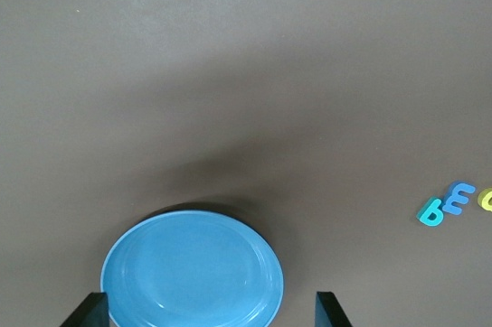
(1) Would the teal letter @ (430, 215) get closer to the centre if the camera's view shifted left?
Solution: No
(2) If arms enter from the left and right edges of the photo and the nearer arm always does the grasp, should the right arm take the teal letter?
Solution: Yes
